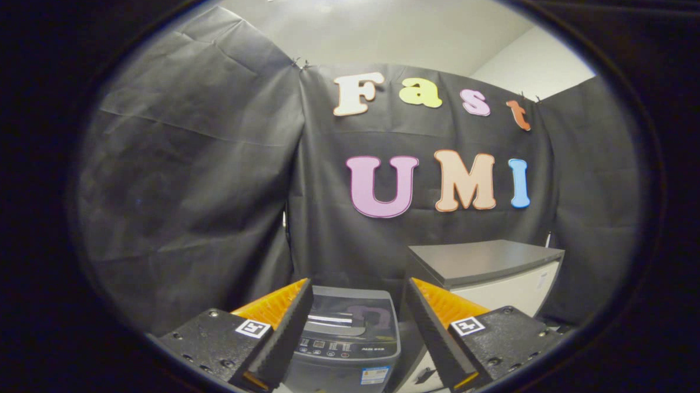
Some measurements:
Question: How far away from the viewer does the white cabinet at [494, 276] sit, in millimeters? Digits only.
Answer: 232

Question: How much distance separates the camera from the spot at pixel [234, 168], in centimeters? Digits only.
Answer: 53.6

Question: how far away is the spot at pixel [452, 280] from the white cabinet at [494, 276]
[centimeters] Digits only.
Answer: 8.7

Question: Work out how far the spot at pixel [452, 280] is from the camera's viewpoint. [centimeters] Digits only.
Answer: 24.2

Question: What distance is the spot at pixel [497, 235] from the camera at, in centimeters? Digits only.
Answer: 69.4

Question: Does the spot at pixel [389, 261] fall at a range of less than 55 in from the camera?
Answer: Yes.

